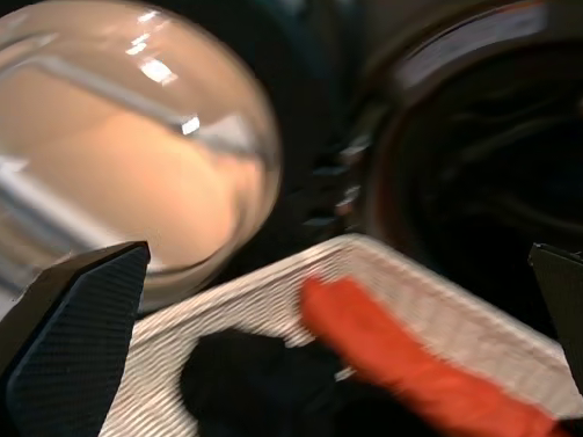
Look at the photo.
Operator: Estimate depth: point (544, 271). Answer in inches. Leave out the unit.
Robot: 4.1
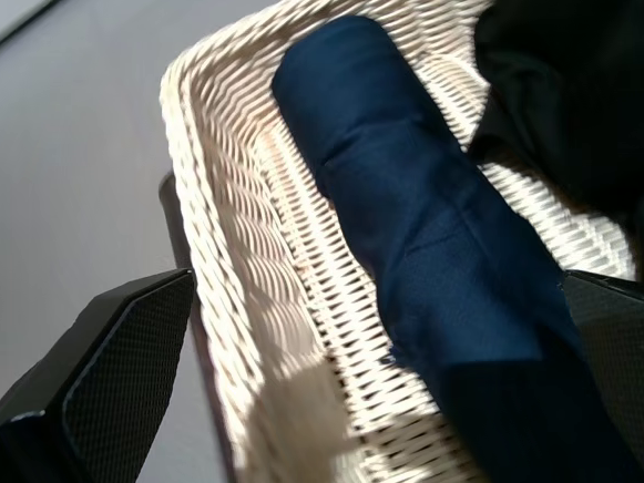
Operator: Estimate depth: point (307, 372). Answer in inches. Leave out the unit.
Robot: 7.0
